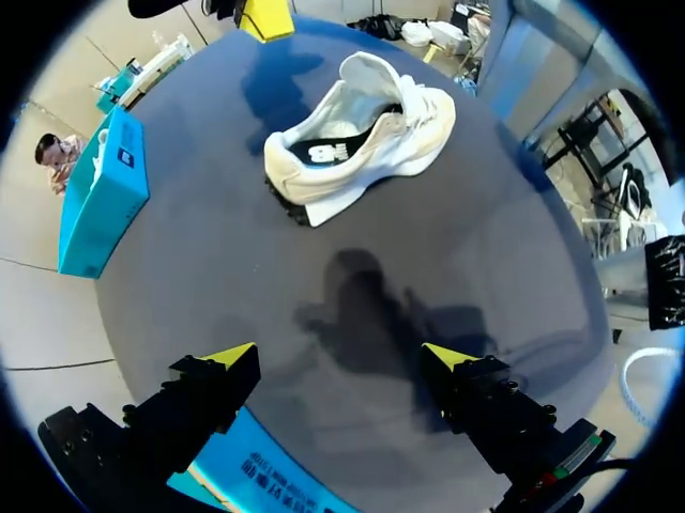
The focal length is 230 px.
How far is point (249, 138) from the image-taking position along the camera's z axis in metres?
0.319

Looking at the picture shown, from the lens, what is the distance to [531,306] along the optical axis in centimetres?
23.9

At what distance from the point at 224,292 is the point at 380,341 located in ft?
0.713

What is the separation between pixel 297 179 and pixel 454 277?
216 millimetres

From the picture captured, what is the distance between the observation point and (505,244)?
25.6cm

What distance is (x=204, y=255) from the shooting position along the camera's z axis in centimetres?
29.4

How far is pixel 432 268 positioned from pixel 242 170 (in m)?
0.310

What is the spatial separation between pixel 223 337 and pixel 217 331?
0.011 m

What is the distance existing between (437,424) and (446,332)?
13.8 cm

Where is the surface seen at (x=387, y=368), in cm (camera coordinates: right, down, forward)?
(5.8, 13.0, 25.1)

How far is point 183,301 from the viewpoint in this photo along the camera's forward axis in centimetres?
28.8

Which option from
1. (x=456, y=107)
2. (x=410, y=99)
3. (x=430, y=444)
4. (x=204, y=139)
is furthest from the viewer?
(x=204, y=139)

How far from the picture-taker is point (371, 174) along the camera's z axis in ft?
0.798

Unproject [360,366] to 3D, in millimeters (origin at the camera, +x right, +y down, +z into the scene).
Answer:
(24, 127, 254)

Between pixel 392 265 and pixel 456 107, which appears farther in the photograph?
pixel 456 107

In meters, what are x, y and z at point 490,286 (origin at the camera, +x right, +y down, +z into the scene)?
(0.199, 0.033, 0.251)

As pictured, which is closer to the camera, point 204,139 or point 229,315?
point 229,315

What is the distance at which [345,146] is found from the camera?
0.784 feet

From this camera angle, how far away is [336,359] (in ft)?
0.847

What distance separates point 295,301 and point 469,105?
17.76 inches

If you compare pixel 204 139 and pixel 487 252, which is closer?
pixel 487 252

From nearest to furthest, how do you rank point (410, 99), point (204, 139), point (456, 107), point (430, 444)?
point (410, 99)
point (430, 444)
point (456, 107)
point (204, 139)

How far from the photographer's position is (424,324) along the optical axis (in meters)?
0.255
